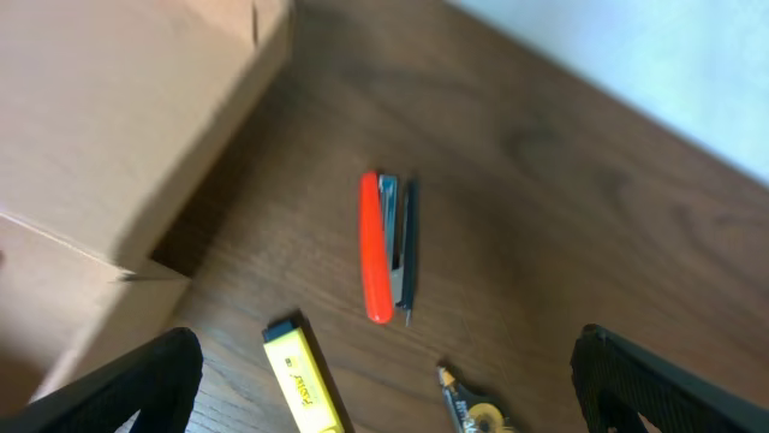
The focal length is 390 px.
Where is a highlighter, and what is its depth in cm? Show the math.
Location: (290, 355)
Edge pixels: (281, 389), (319, 373)
Size in pixels = √((319 − 281)² + (389 − 373)²) = 41 px
Actual size ≈ 2.5 cm
Distance from the camera = focal length × actual size / size in pixels = 390 × 2.5 / 41 = 23.8 cm
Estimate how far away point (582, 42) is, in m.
0.32
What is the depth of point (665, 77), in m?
0.32
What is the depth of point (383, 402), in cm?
26.8
